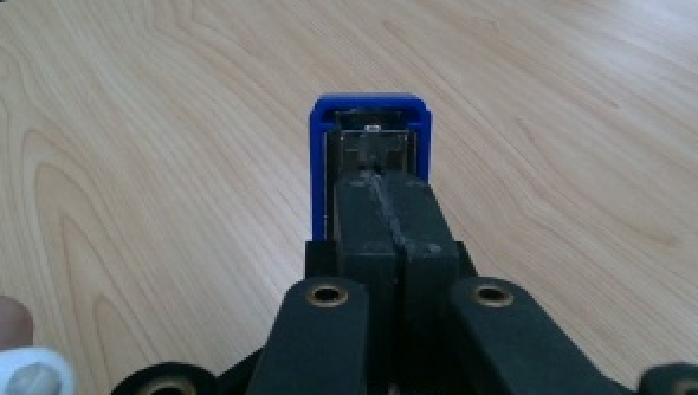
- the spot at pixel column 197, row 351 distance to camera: 7.6 inches
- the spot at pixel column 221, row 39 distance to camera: 12.8 inches
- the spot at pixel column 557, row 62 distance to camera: 12.6 inches
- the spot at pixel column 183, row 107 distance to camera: 11.1 inches
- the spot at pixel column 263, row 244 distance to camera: 8.9 inches
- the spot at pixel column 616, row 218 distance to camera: 9.6 inches
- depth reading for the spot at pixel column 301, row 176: 9.9 inches
